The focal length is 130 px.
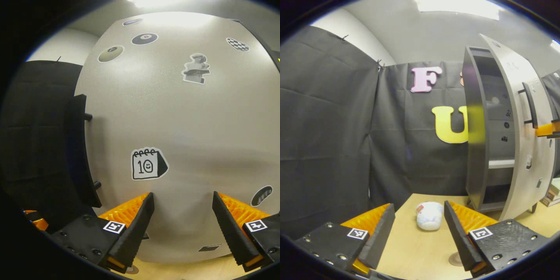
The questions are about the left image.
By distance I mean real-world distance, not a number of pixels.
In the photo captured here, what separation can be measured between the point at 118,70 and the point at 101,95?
51mm

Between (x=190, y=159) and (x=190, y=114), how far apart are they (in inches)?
2.35

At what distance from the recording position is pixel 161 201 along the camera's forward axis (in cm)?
14.3

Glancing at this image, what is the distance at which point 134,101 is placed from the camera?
152 millimetres

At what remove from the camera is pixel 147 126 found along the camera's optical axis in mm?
147

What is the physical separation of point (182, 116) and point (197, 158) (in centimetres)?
5.8

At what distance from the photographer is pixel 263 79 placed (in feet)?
0.32

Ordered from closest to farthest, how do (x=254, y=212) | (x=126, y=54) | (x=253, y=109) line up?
1. (x=254, y=212)
2. (x=253, y=109)
3. (x=126, y=54)

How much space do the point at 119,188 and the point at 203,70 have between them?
0.21 meters

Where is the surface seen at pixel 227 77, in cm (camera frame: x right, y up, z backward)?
(10.8, 10.1, -11.7)

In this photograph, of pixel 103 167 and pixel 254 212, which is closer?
pixel 254 212

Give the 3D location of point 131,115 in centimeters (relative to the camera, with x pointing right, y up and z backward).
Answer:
(-1.2, 3.5, -15.2)

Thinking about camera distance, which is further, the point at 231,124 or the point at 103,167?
the point at 103,167

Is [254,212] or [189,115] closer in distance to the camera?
[254,212]

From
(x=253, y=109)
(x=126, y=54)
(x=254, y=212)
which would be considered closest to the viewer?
(x=254, y=212)

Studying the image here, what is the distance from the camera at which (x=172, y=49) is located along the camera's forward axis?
14.0 centimetres

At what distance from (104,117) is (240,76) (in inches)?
7.96

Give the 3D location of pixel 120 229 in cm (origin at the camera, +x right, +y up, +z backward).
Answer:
(-2.0, -6.8, -6.6)

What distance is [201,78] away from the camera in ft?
0.42

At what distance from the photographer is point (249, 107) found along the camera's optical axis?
4.31 inches

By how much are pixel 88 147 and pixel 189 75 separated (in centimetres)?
17.4

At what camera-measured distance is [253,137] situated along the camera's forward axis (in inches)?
4.27

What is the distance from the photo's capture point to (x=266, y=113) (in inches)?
3.97
